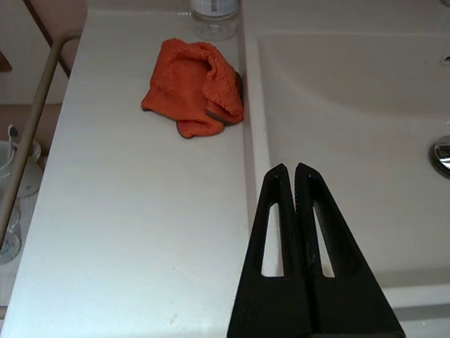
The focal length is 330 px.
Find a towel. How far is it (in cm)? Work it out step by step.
Location: (194, 95)
Opposite edges: (183, 136), (214, 46)
Apparent span = √((214 - 183)² + (136 - 46)²) = 95 px
Real span ≈ 10.6 cm
Depth = focal length · real span / apparent span = 330 · 10.6 / 95 = 36.8 cm
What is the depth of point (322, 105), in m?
0.48
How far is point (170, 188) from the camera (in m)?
0.36
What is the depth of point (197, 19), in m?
0.47
